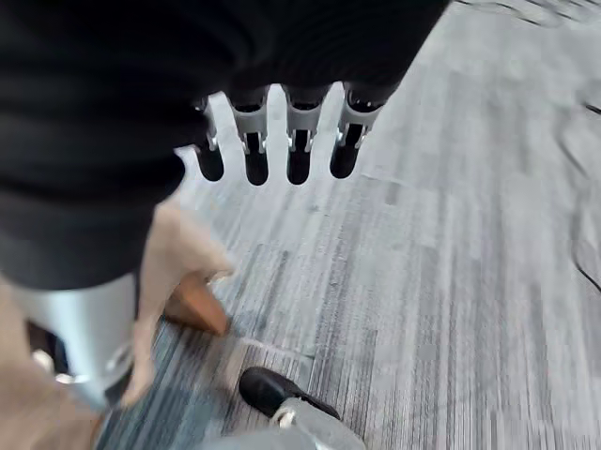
Q1. Which sits in front relative to the camera, the spot at pixel (40, 347) or the spot at pixel (110, 169)?
[A] the spot at pixel (110, 169) [B] the spot at pixel (40, 347)
A1. A

Q2. Guess how far the spot at pixel (148, 187) is from the lens.
[A] 0.21 m [B] 0.14 m [C] 0.10 m [D] 0.07 m
A2. D

Q3. Find out if the spot at pixel (393, 84) is farther than 0.17 m from the camera
[A] No [B] Yes
A3. A

Q4. Distance of the spot at pixel (80, 345) from camera < 0.059 m?
[A] No [B] Yes
A4. A

